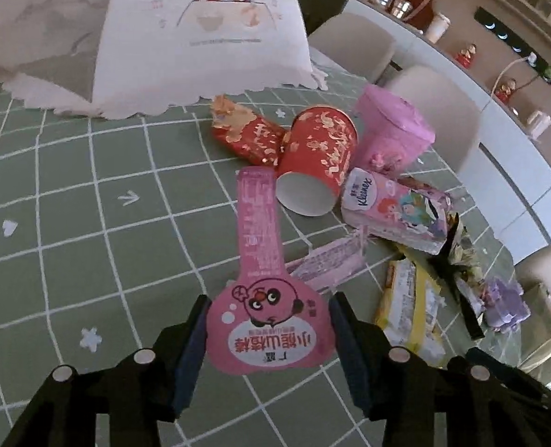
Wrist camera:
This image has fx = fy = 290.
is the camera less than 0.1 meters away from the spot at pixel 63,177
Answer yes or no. No.
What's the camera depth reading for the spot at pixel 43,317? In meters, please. About 0.123 meters.
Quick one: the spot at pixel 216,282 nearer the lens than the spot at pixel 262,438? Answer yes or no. No.
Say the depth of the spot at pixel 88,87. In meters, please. About 0.220 meters.
